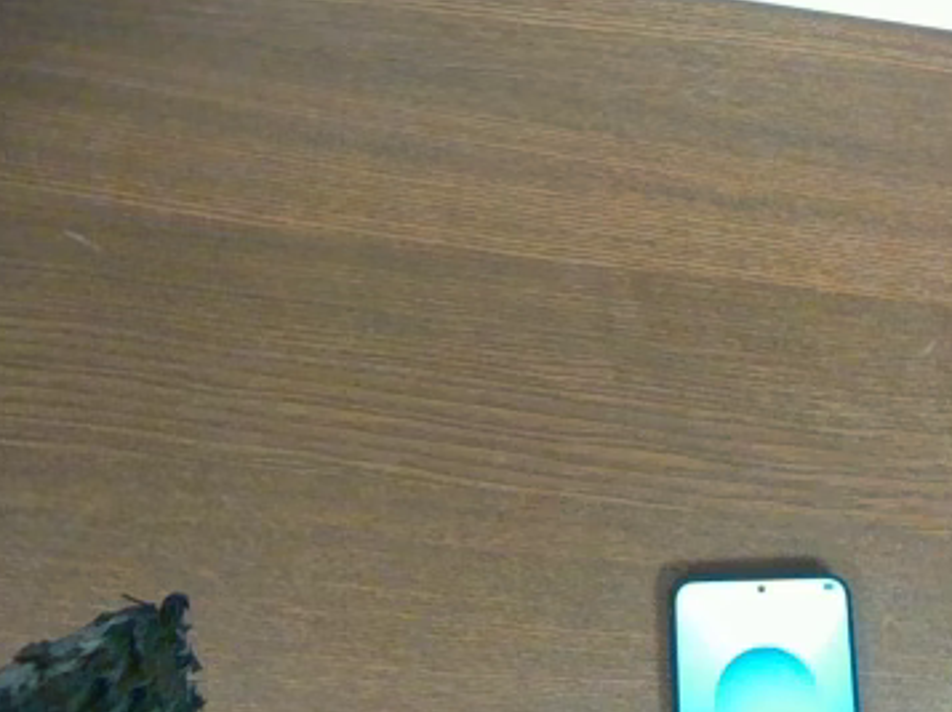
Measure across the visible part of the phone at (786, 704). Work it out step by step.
Actual size ≈ 7.5 cm
Edges: (676, 710), (857, 701)
Apparent size = √((857 − 676)² + (710 − 701)²) = 181 px
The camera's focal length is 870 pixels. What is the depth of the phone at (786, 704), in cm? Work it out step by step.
Distance = focal length × actual size / apparent size = 870 × 7.5 / 181 = 36.0 cm
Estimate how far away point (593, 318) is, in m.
0.39
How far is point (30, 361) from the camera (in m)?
0.36
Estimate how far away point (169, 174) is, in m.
0.38
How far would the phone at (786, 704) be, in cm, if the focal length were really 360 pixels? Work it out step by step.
Distance = focal length × actual size / apparent size = 360 × 7.5 / 181 = 14.9 cm
